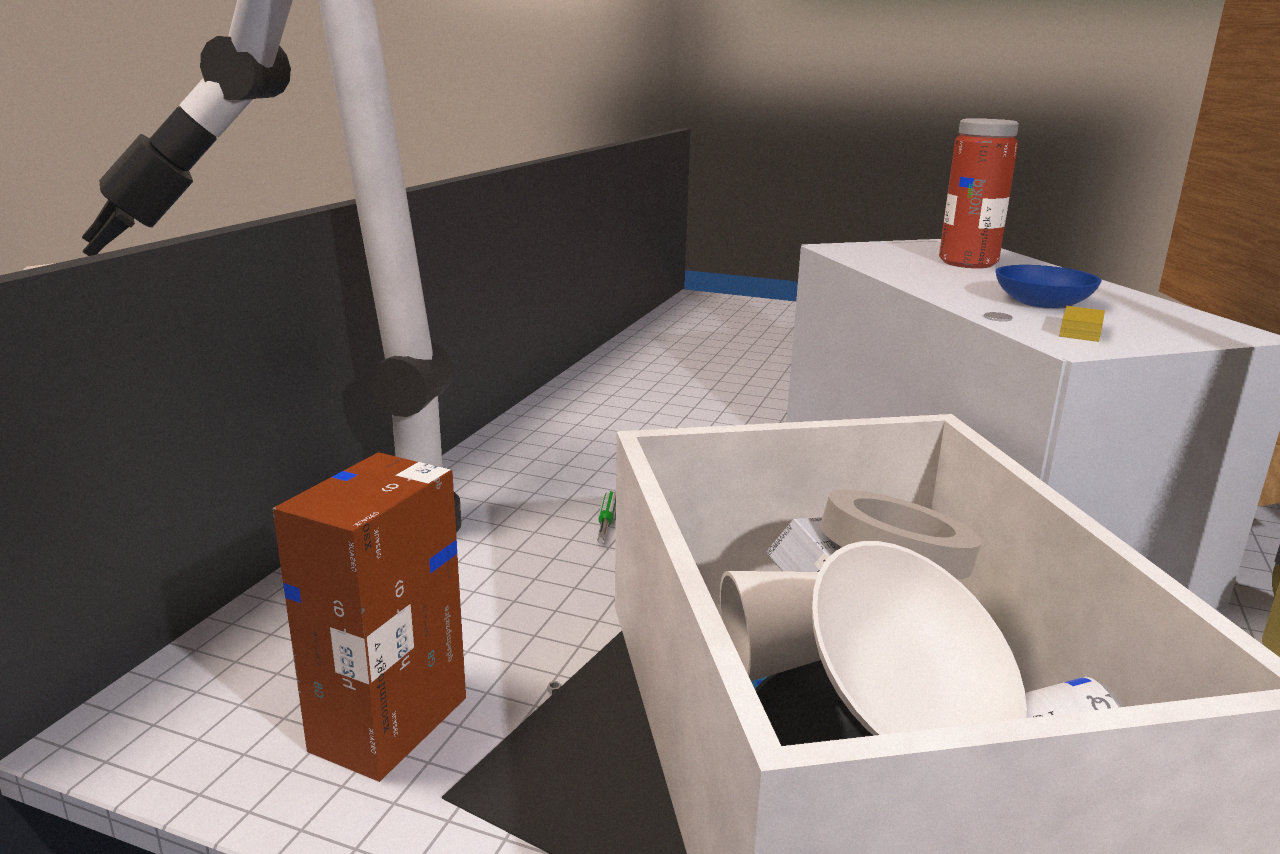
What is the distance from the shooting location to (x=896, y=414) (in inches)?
37.02

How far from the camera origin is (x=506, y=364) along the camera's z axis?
127.0cm

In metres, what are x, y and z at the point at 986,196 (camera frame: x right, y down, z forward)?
(0.359, -0.239, 0.976)

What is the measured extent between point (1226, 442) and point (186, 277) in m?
0.855

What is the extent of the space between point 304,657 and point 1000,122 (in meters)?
0.814

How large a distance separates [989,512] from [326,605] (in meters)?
0.506

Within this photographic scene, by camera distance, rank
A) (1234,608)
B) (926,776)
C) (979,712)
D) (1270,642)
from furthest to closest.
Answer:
(1234,608)
(1270,642)
(979,712)
(926,776)

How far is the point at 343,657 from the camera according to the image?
611 millimetres

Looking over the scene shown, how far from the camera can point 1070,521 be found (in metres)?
0.653

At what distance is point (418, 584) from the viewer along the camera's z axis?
638mm

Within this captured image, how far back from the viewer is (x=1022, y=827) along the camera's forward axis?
46.1 centimetres

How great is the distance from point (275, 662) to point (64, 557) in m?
0.175

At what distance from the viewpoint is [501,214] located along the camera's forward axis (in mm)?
1196

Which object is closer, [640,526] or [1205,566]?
[640,526]

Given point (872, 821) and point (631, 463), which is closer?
point (872, 821)

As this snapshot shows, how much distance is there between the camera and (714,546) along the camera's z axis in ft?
2.702

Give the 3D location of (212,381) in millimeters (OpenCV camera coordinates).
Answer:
(-354, -38, 782)

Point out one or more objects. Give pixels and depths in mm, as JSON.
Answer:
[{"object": "jar", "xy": [978, 192], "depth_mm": 976}, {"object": "bowl", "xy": [1046, 292], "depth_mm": 832}]
